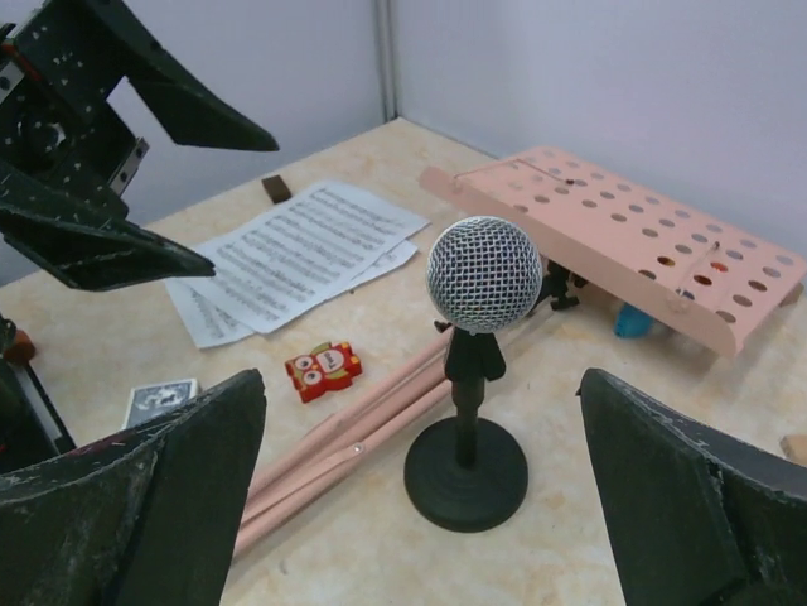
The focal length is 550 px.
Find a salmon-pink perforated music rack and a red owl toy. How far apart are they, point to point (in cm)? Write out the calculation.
Salmon-pink perforated music rack: pixel (670, 259), depth ≈ 60.1 cm
Red owl toy: pixel (320, 371), depth ≈ 55.7 cm
Offset in the image plane ≈ 39.4 cm
Depth offset = 60.1 - 55.7 = 4.4 cm
Distance = sqrt(offset in the image plane^2 + depth offset^2) = sqrt(39.4^2 + 4.4^2) = 39.6 cm
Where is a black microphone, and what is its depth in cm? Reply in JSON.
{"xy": [465, 463], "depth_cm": 47.1}
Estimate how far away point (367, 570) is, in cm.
42.9
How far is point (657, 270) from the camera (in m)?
0.579
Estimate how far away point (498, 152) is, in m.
0.944
